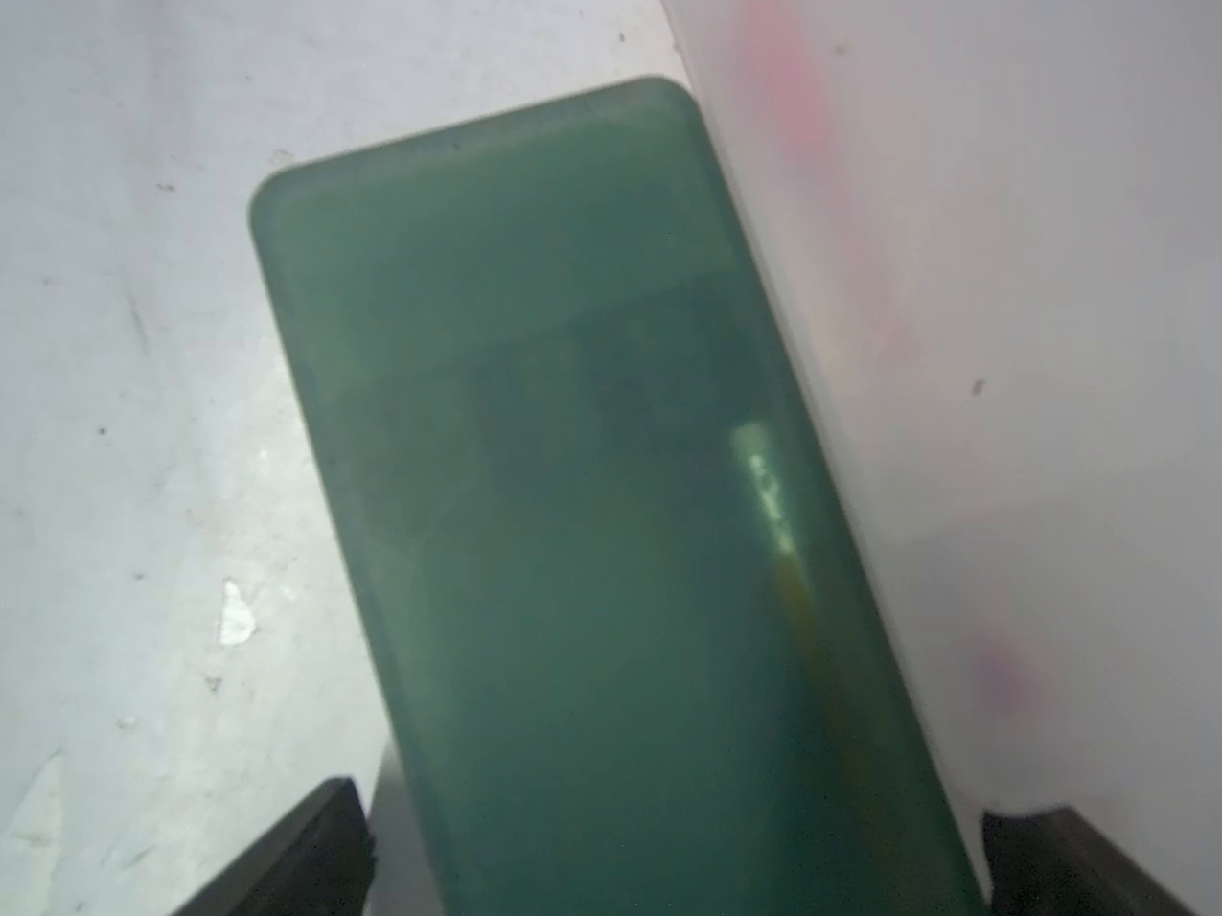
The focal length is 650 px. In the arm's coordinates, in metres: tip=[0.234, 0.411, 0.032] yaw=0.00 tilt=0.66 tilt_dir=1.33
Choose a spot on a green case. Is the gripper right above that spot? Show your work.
Green case: at (697, 848)
Going straight down, the gripper lands at: (660, 797)
Offset right in the picture ≈ 0.006 m
Offset up in the picture ≈ -0.007 m
Picture right, in the arm's axes = (cos(yaw), sin(yaw)) = (cos(0.00), sin(0.00)) = (1.000, 0.000)
Picture up, in the arm's axes = (-sin(yaw), cos(yaw)) = (0.000, 1.000)
Move = offset right × picture right + offset up × picture up = 0.006 × (1.000, 0.000) + (-0.007) × (0.000, 1.000) = (0.006, -0.007) m
Goal = tip + move = (0.234, 0.411) + (0.006, -0.007) = (0.240, 0.404) m
Distance to move = √(0.006² + (-0.007)²) = 0.009 m
Lined up (within 0.02 m)? 0.009 < 0.02, so yes
